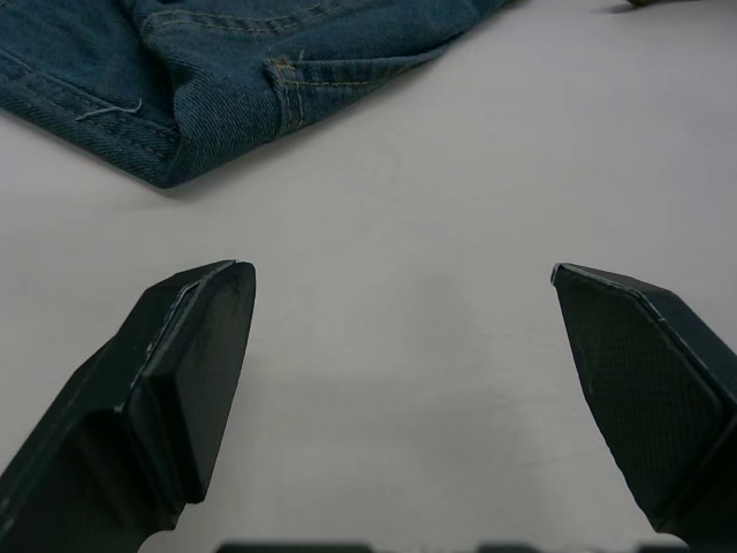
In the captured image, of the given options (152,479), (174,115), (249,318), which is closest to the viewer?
(152,479)

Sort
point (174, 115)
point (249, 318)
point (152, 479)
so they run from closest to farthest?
point (152, 479)
point (249, 318)
point (174, 115)

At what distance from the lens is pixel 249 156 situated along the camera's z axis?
15.9 cm

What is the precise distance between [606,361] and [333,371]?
0.064 metres

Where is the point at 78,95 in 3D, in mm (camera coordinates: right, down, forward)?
(-103, -65, 160)

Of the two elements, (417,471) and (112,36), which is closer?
(417,471)

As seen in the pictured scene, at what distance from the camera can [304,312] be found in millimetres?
126

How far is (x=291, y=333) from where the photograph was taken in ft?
0.398

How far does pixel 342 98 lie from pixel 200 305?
13.9 cm

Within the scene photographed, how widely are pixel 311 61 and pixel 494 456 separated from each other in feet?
0.510

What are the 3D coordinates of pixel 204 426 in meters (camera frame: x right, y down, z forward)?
(-0.025, 0.023, 0.069)

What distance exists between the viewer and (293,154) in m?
0.163

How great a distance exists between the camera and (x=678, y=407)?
61mm

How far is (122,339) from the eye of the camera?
0.062m

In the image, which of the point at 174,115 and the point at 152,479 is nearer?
the point at 152,479

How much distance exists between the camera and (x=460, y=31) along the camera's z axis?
22.4cm

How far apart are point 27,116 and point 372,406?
0.155 m

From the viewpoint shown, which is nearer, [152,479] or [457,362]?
[152,479]

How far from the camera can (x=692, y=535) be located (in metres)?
0.062

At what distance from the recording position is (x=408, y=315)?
0.131 m

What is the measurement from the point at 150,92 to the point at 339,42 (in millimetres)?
79

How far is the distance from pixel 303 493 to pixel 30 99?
0.162 metres

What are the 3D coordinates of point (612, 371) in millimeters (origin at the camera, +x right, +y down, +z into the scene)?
(41, 16, 76)
